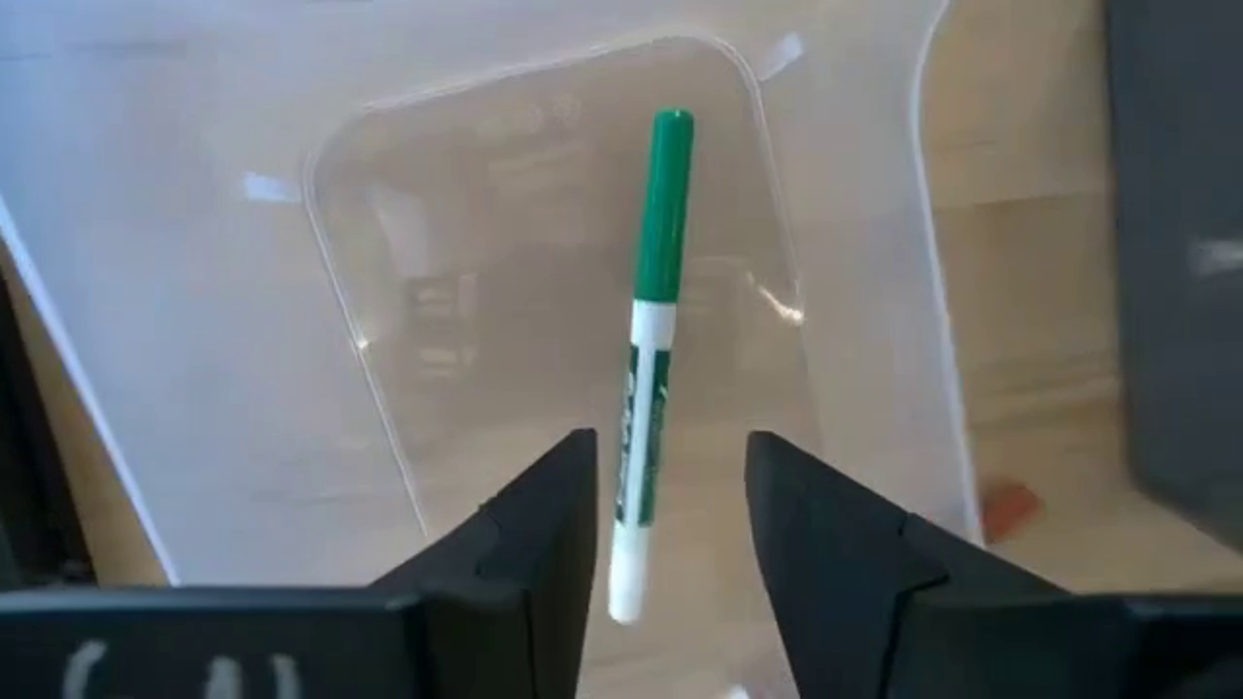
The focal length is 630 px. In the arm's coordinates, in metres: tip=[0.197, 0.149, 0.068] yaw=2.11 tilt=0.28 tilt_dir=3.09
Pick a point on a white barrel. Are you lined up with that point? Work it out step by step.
White barrel: pixel (645, 369)
Going straight down, the gripper lands at: (629, 401)
Error right in the image ≈ 0.004 m
Error up in the image ≈ 0.009 m
Image right, in the arm's axes = (cos(yaw), sin(yaw)) = (cos(2.11), sin(2.11)) = (-0.513, 0.858)
Image up, in the arm's axes = (-sin(yaw), cos(yaw)) = (-0.858, -0.513)
Move = error right × image right + error up × image up = 0.004 × (-0.513, 0.858) + 0.009 × (-0.858, -0.513) = (-0.010, -0.001) m
Goal = tip + move = (0.197, 0.149) + (-0.010, -0.001) = (0.187, 0.148) m
Distance to move = √((-0.010)² + (-0.001)²) = 0.010 m
Lined up (within 0.02 m)? 0.010 < 0.02, so yes
